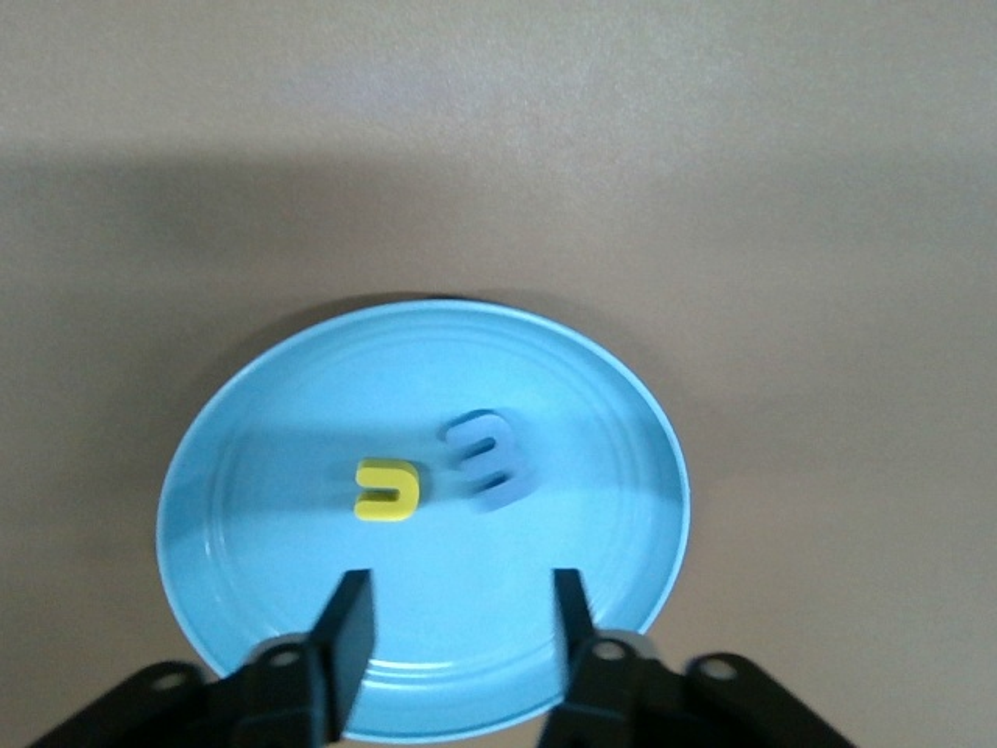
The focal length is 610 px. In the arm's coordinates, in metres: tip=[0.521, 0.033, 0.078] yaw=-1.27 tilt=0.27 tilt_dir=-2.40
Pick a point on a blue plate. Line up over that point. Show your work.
Blue plate: at (583, 490)
Spot straight below the gripper: (449, 460)
Offset right in the picture ≈ 0.054 m
Offset up in the picture ≈ -0.018 m
Picture right, in the arm's axes = (cos(yaw), sin(yaw)) = (cos(-1.27), sin(-1.27)) = (0.296, -0.955)
Picture up, in the arm's axes = (-sin(yaw), cos(yaw)) = (0.955, 0.296)
Move = offset right * picture right + offset up * picture up = 0.054 * (0.296, -0.955) + (-0.018) * (0.955, 0.296) = (-0.001, -0.057) m
Goal = tip + move = (0.521, 0.033) + (-0.001, -0.057) = (0.520, -0.024) m
Distance to move = sqrt((-0.001)^2 + (-0.057)^2) = 0.057 m
Lined up to begin with (within 0.02 m)? 0.057 >= 0.02, so no
